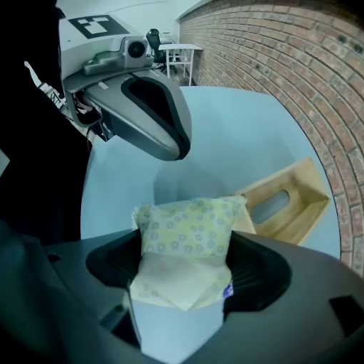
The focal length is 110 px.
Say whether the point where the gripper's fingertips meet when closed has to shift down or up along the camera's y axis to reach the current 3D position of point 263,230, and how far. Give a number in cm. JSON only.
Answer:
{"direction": "down", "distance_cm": 5.0}

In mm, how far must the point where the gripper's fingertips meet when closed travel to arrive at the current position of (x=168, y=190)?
107

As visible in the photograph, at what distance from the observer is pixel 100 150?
0.794 feet

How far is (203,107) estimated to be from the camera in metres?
0.291

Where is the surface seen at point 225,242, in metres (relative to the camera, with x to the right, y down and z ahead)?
(0.032, 0.045, 0.070)

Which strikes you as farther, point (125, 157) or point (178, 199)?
point (125, 157)

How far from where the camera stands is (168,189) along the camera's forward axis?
0.682 feet

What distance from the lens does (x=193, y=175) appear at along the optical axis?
21.6 cm

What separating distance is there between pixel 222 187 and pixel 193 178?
6.2cm

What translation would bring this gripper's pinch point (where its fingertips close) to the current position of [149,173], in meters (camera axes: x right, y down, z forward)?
(-0.066, -0.067, 0.111)

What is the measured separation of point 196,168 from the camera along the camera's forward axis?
0.222m

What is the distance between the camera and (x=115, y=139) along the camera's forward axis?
0.827 feet

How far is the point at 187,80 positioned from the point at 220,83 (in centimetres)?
143.1

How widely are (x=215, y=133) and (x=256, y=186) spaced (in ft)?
0.543

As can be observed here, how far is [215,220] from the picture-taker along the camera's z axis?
0.072m

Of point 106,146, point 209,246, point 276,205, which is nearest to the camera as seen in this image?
point 209,246

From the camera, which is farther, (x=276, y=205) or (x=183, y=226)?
(x=276, y=205)

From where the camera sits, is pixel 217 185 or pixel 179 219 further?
pixel 217 185

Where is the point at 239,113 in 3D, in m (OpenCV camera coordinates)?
(0.190, -0.227, 0.288)

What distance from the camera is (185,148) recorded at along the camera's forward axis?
101mm

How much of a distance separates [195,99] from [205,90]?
8.5 cm

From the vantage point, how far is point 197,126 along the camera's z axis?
0.262 m

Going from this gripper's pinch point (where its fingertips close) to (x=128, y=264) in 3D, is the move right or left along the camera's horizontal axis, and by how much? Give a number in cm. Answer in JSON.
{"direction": "left", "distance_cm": 3.7}

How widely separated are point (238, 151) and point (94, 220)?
1.194 ft

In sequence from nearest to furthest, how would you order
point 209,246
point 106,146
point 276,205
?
point 209,246, point 276,205, point 106,146

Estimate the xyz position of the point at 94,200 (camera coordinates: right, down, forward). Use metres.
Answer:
(-0.192, 0.041, 0.200)

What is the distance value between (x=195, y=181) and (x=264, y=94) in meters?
0.594
